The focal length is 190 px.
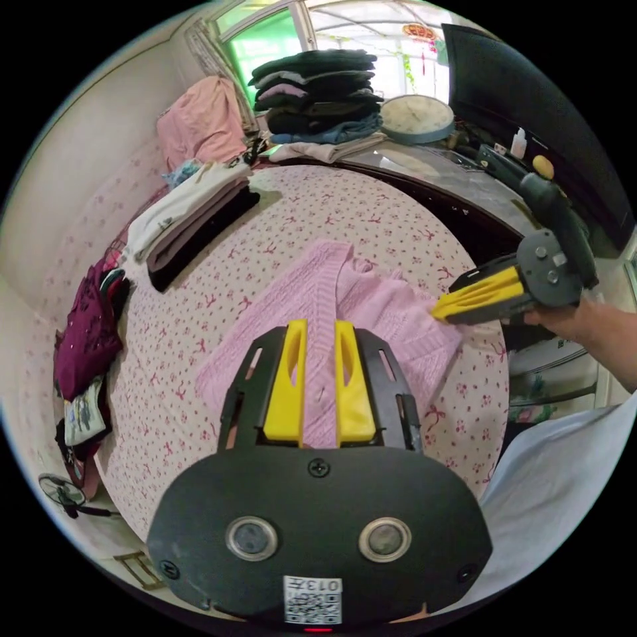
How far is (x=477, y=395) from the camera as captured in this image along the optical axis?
8.00 inches

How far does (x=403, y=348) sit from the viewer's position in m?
0.232

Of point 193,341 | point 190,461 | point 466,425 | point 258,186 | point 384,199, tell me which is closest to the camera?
point 466,425

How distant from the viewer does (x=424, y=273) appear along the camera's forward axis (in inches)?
11.46

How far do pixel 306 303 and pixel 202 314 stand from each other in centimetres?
22.8

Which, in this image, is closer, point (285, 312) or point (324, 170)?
point (285, 312)

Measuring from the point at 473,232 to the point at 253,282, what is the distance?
1.867ft

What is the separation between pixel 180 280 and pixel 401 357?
1.731 feet

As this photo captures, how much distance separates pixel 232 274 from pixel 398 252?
0.338m

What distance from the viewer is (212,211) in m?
0.386

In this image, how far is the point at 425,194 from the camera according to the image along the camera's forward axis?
1.271ft

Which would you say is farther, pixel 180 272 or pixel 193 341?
pixel 180 272

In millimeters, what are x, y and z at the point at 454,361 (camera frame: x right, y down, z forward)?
(195, 56, 229)

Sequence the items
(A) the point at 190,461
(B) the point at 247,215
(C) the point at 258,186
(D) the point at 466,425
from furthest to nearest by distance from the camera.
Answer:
(C) the point at 258,186
(B) the point at 247,215
(A) the point at 190,461
(D) the point at 466,425

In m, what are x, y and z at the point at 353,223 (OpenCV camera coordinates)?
(0.070, -0.211, 0.363)

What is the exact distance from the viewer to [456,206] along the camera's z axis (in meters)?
0.355

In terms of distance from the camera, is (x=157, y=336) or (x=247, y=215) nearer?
(x=157, y=336)

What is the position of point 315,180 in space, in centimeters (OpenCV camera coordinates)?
(-1.6, -43.4, 47.1)

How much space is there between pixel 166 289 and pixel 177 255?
100 mm

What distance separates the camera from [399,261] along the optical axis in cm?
30.9

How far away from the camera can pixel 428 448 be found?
192 mm

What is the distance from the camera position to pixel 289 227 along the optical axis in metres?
0.392

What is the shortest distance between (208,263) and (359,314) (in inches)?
15.33
